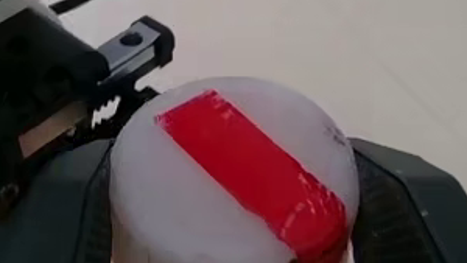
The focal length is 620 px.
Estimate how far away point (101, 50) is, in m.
0.174
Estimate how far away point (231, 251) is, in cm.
8.2
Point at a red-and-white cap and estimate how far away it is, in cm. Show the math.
Location: (237, 185)
Edges: (112, 210), (355, 210)
Apparent size = 355 − 112 = 243 px
Physical size ≈ 3.4 cm
Distance from the camera = focal length × physical size ÷ apparent size = 620 × 3.4 ÷ 243 = 8.7 cm
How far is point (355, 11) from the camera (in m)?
0.418
